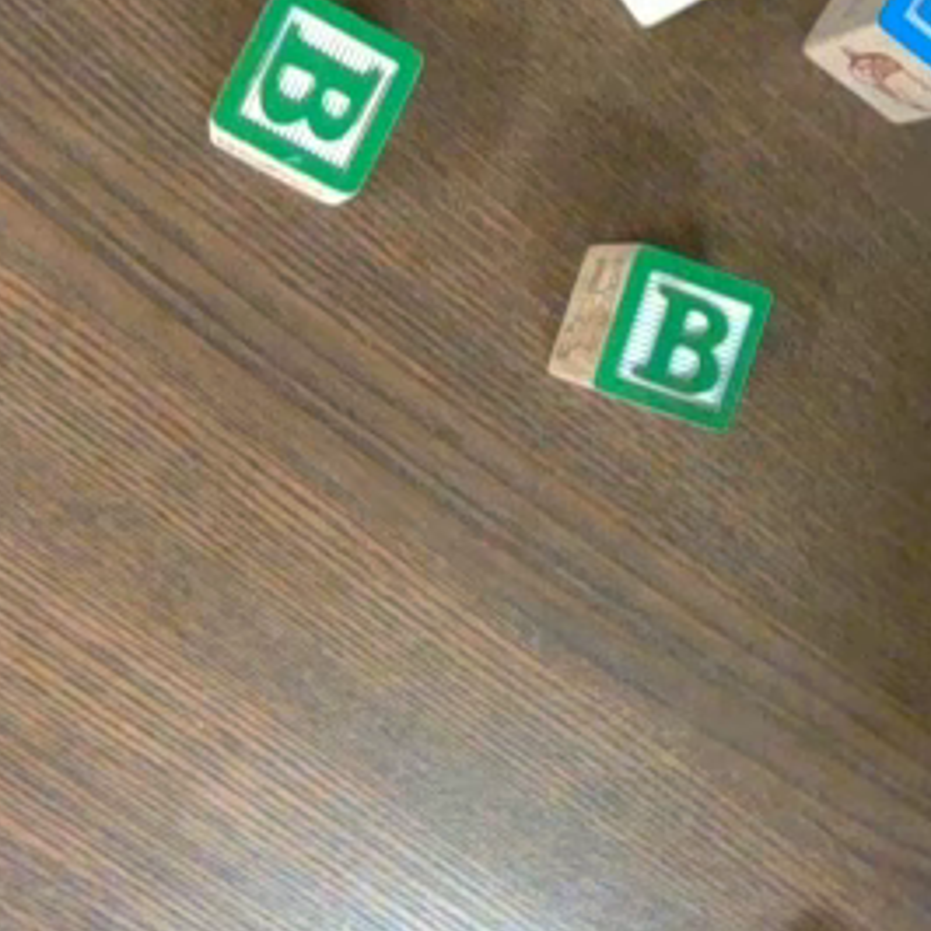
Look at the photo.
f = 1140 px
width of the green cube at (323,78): 29 millimeters
